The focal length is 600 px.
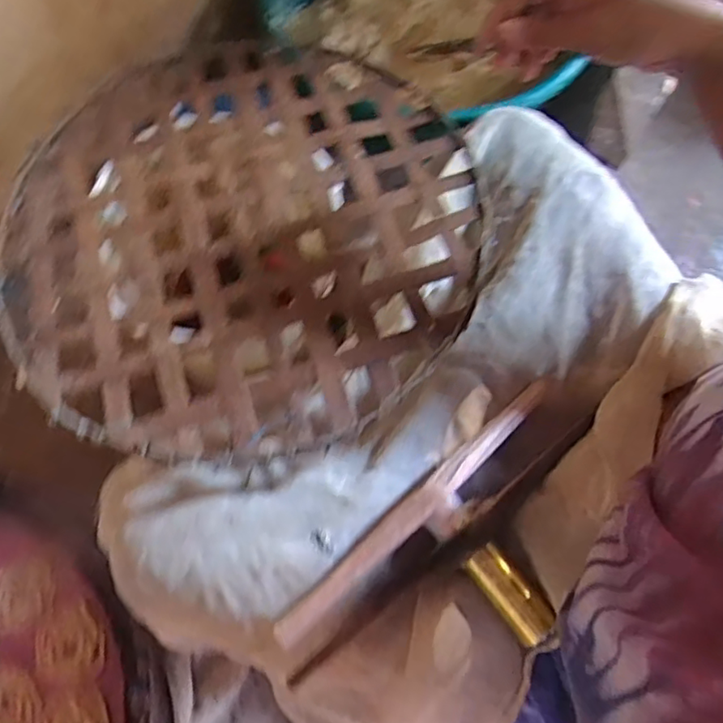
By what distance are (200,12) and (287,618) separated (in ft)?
2.393

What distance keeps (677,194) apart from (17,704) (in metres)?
1.033

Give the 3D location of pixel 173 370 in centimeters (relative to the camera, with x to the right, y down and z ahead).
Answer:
(-15.1, 0.7, 48.1)

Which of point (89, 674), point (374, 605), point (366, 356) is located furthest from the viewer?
point (89, 674)

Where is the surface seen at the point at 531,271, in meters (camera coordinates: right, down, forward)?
(0.158, -0.083, 0.552)

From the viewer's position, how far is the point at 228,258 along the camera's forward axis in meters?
0.516

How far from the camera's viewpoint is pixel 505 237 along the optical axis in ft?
1.921

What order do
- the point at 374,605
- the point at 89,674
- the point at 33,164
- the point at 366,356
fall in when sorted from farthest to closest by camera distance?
the point at 89,674 > the point at 33,164 > the point at 366,356 > the point at 374,605

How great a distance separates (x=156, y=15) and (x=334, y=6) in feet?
0.815

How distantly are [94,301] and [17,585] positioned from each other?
34.4cm

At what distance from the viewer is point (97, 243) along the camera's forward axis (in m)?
0.525

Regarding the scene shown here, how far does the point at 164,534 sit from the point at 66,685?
0.291 metres

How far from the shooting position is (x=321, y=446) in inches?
18.18

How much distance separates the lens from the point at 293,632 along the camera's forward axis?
0.414 metres

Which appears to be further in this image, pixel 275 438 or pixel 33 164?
pixel 33 164

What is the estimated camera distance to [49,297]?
0.498m

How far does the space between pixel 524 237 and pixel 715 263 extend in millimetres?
422

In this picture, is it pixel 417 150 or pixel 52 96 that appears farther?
pixel 52 96

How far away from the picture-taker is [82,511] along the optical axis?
26.95 inches

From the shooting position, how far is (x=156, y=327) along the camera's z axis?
496 millimetres

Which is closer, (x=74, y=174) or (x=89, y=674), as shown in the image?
(x=74, y=174)

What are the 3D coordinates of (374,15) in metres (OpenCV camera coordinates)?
(0.019, -0.480, 0.821)

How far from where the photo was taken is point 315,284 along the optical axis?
0.508 metres
